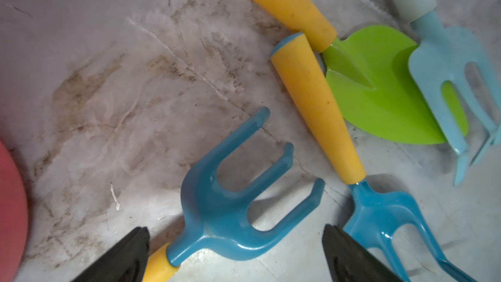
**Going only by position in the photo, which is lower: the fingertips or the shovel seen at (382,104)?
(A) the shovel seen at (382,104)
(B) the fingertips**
B

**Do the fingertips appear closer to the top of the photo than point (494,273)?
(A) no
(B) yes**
B

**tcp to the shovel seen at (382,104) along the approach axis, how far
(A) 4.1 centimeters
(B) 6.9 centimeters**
B

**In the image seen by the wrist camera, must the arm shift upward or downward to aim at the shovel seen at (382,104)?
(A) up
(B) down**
A

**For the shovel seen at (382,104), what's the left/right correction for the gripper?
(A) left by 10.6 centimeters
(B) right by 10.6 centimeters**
B

